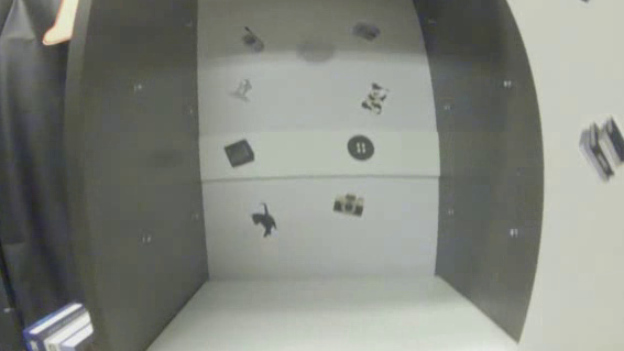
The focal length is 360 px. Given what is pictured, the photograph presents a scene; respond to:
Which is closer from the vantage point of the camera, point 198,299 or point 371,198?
point 198,299

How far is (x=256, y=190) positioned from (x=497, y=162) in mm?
325

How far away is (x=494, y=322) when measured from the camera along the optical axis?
0.311m

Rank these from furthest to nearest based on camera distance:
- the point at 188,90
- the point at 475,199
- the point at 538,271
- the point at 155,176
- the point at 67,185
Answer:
the point at 188,90 > the point at 475,199 > the point at 155,176 > the point at 538,271 > the point at 67,185

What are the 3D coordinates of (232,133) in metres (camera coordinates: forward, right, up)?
(0.521, -0.113, 0.073)

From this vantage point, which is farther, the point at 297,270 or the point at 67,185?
the point at 297,270

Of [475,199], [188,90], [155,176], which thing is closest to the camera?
[155,176]

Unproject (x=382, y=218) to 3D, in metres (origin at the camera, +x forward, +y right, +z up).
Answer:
(0.516, 0.103, -0.068)

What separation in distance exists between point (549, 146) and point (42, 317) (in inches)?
40.14

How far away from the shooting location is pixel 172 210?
0.387m

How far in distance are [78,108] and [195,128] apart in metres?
0.284

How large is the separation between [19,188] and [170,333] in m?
0.676

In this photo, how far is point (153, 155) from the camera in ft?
1.143

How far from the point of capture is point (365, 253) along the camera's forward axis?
0.513 metres

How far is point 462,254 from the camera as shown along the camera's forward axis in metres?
0.420

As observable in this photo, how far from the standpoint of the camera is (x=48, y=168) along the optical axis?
2.194 feet

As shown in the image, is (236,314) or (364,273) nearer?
(236,314)

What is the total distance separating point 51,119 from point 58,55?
7.70 inches

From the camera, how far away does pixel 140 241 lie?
296 mm

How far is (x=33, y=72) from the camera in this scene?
0.677 meters

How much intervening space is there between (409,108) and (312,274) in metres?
0.322

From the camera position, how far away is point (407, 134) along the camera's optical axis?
0.524 metres

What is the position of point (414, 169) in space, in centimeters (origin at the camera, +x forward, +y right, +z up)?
(52.0, 15.0, 1.5)
